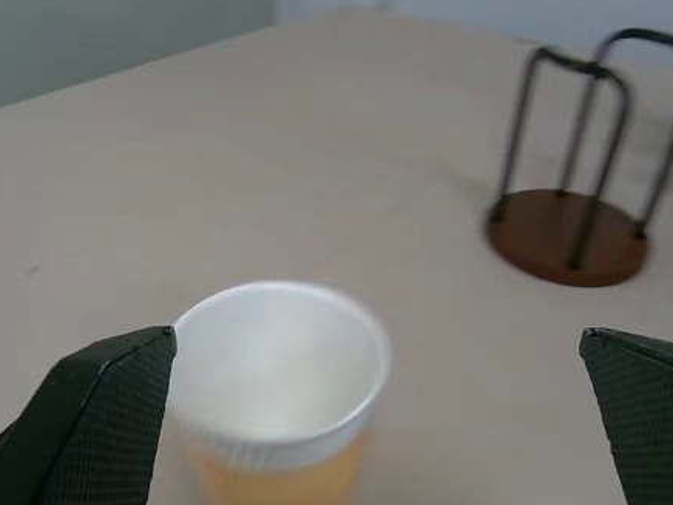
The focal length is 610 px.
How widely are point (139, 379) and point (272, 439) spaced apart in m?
0.097

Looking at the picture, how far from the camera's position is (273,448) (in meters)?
0.174

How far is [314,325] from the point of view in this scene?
0.213 meters

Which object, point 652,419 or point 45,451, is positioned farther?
point 652,419

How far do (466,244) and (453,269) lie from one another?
29 millimetres

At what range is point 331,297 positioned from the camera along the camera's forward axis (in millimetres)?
209

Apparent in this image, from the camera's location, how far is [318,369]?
0.699 ft

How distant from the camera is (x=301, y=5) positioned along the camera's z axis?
3.467ft

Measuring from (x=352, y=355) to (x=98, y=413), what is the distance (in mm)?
140

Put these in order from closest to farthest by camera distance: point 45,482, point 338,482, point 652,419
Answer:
point 45,482 → point 652,419 → point 338,482

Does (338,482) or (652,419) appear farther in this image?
(338,482)

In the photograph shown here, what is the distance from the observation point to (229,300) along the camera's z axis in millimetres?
214

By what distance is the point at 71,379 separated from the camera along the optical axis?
0.233 ft

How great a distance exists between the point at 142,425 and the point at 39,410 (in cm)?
2.1

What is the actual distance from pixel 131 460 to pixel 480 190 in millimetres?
405

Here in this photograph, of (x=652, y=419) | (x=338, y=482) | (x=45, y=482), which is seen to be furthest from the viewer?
(x=338, y=482)

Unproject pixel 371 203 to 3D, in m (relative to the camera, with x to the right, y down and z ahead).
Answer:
(0.025, -0.035, 0.445)

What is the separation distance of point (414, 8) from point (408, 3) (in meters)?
0.012

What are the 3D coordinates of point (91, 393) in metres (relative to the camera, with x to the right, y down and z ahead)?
(-0.028, 0.016, 0.068)

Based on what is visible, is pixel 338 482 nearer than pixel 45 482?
No

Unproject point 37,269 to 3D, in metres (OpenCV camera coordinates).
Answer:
(-0.194, 0.011, 0.387)

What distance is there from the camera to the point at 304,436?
17.6 cm

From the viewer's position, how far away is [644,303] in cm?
34.9
